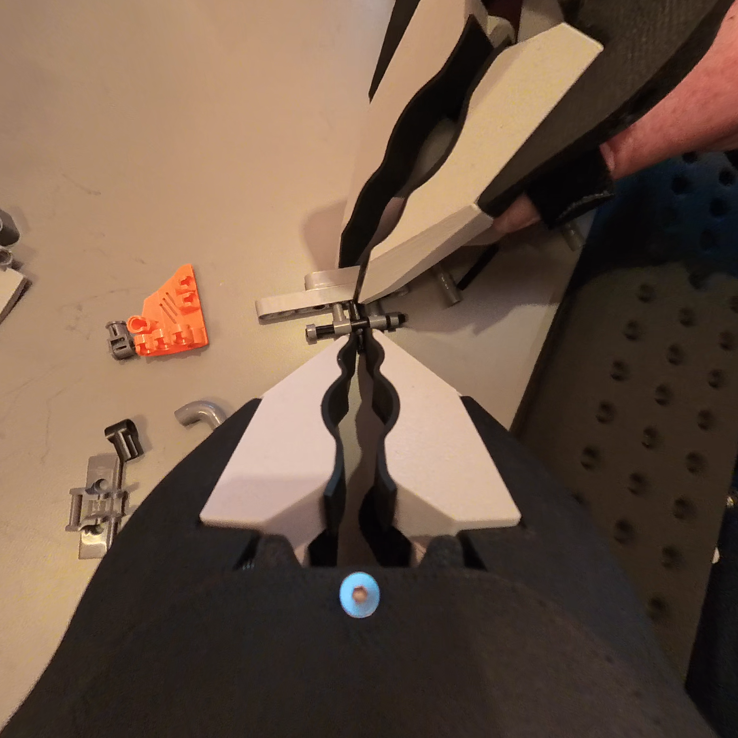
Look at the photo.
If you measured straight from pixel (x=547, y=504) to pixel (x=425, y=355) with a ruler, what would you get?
I'd say 9.9 cm.
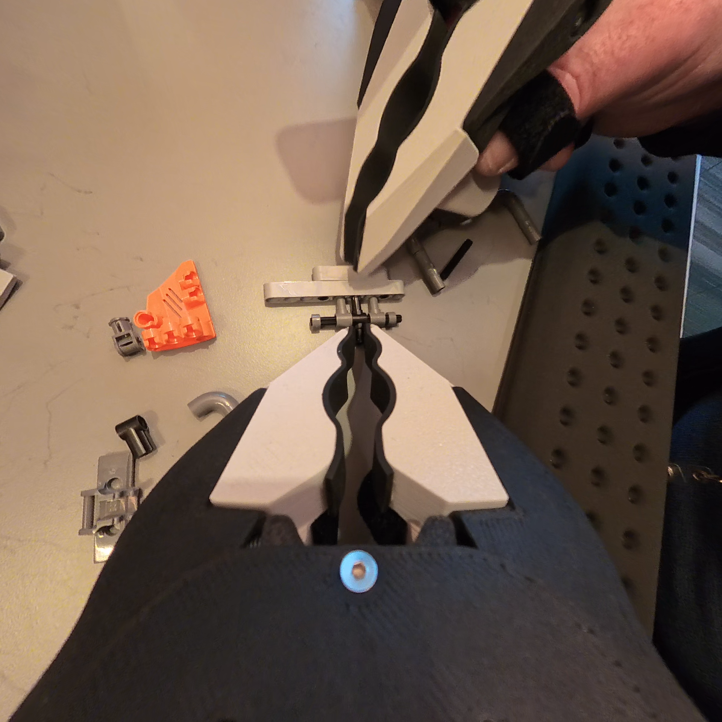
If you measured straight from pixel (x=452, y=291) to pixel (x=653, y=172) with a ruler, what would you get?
I'd say 17.1 cm.
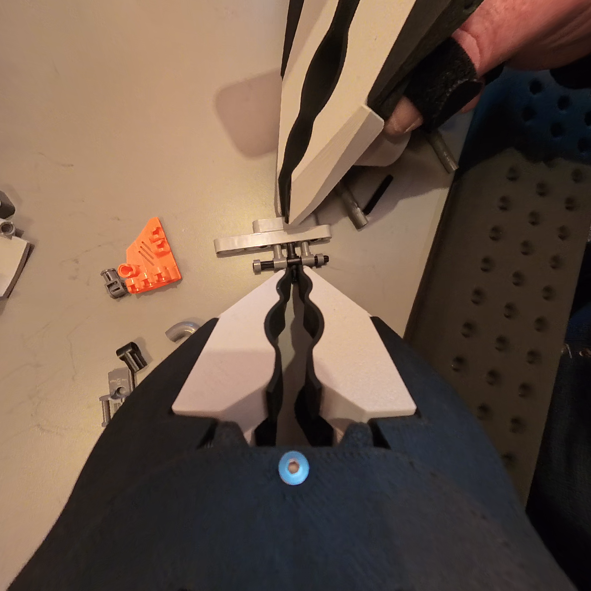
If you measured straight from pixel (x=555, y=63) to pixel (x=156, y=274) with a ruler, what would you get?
I'd say 22.6 cm.
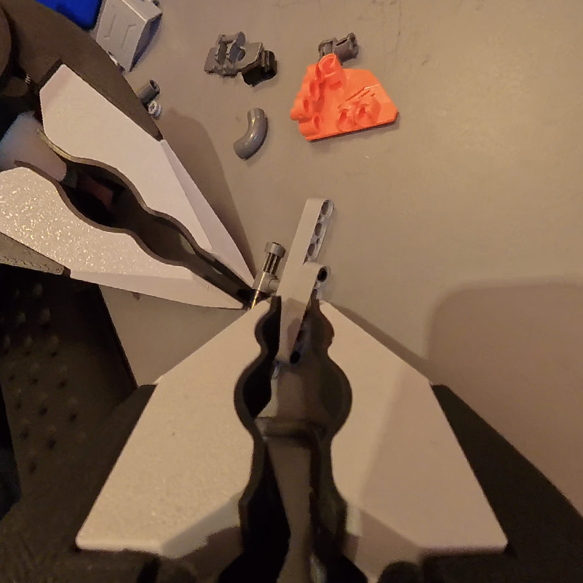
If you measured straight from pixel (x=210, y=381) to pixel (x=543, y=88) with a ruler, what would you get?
I'd say 12.6 cm.
